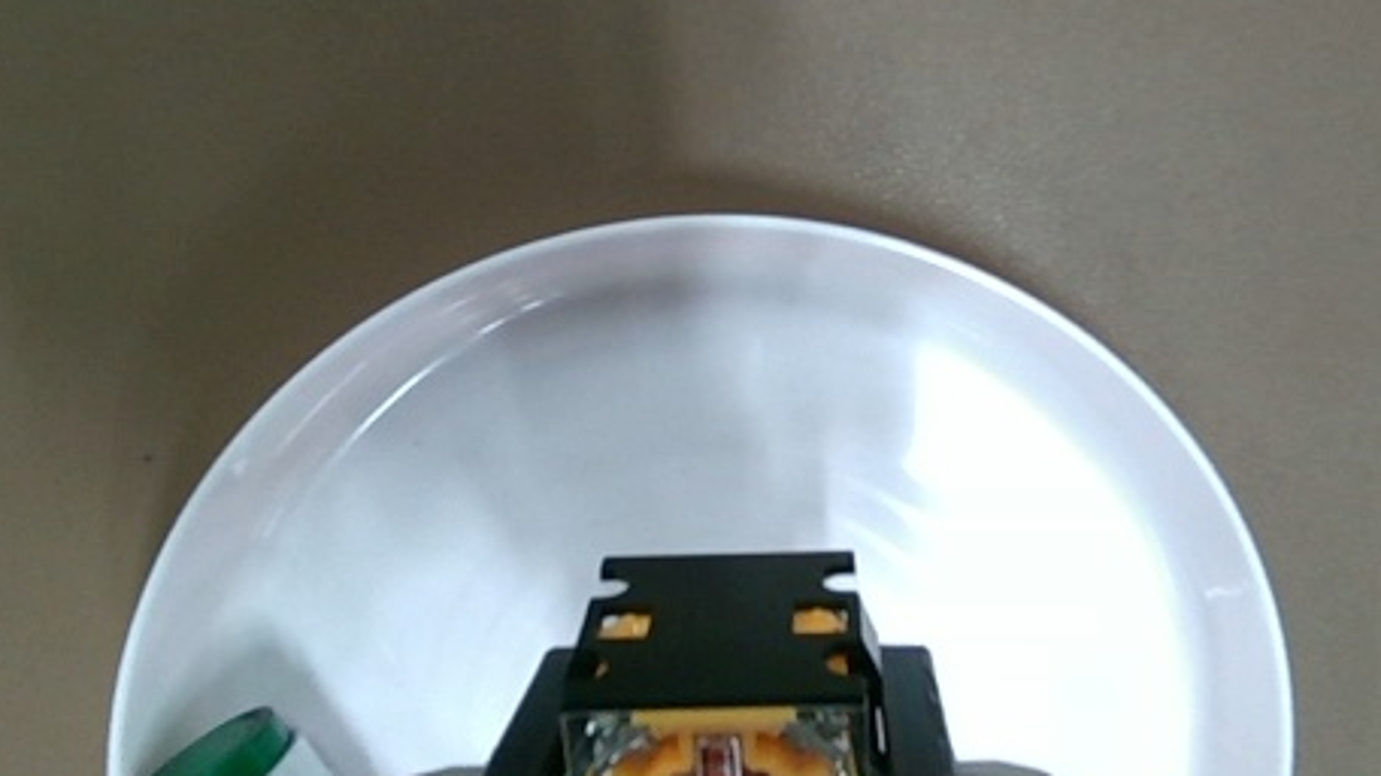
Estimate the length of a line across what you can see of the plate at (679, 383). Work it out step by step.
True span ≈ 16.1 cm
Edge pixels: (168, 543), (1240, 520)
Apparent span = √((1240 − 168)² + (543 − 520)²) = 1072 px
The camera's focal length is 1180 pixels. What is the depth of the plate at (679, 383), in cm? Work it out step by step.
Distance = focal length × true span / apparent span = 1180 × 16.1 / 1072 = 17.7 cm
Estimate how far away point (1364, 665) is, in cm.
21.1
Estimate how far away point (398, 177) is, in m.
0.181
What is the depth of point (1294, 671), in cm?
20.9
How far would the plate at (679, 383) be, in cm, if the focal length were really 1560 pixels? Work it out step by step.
Distance = focal length × true span / apparent span = 1560 × 16.1 / 1072 = 23.4 cm
